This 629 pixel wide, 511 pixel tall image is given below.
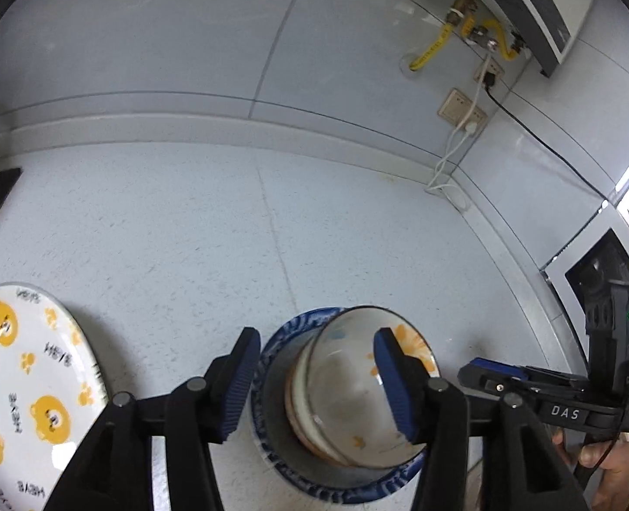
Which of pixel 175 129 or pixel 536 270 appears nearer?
pixel 175 129

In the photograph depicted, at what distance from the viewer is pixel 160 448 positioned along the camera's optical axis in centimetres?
12.8

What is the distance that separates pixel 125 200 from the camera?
0.863 feet

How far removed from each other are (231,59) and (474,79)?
0.522 metres

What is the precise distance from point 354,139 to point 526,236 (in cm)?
46.5

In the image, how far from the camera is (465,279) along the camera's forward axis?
1.412ft

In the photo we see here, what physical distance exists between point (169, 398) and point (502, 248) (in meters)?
0.700

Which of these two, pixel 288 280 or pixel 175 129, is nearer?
pixel 288 280

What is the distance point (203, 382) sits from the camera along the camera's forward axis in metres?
0.075

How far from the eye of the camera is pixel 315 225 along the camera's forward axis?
361 mm

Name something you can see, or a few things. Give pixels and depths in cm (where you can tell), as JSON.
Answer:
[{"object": "blue patterned plate", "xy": [274, 448], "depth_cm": 13.9}, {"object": "white cable", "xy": [447, 187]}]

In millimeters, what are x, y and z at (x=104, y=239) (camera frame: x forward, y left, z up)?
(218, 220, 18)

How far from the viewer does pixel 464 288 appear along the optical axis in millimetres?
407

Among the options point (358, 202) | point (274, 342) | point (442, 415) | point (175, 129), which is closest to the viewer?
point (442, 415)

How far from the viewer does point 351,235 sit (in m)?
0.378

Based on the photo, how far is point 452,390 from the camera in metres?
0.070

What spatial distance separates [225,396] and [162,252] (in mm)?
214

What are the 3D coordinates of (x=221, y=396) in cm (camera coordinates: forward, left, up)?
(7.2, 3.0, -4.4)
